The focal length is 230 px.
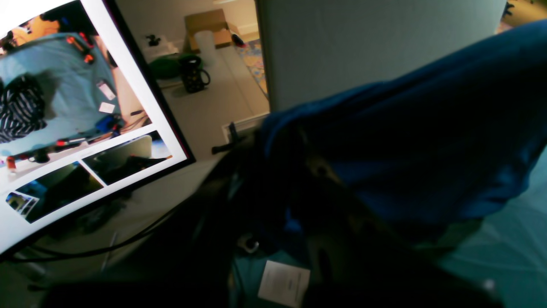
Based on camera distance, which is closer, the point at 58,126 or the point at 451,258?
the point at 58,126

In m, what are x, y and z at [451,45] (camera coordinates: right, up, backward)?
(0.451, 0.289, -0.599)

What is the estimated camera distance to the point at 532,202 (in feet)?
1.67

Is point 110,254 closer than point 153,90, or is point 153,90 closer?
point 153,90

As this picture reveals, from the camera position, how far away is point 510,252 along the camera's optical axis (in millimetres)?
449

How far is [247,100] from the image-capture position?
89.1 cm

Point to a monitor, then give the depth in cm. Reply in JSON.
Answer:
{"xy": [64, 106], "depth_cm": 29.8}

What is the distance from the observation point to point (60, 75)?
0.28 m

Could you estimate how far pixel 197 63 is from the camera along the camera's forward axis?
93.6cm

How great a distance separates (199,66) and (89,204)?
0.71 m

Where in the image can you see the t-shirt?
[427,141]

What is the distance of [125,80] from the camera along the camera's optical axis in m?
0.32

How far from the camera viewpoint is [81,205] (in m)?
0.38

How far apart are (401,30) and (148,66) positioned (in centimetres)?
53.1

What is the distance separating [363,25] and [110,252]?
0.77 meters

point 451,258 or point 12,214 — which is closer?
point 12,214

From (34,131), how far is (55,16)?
14.6 centimetres

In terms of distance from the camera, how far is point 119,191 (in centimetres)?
40.1

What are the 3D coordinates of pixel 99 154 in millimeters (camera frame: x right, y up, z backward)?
(-272, 3, -351)
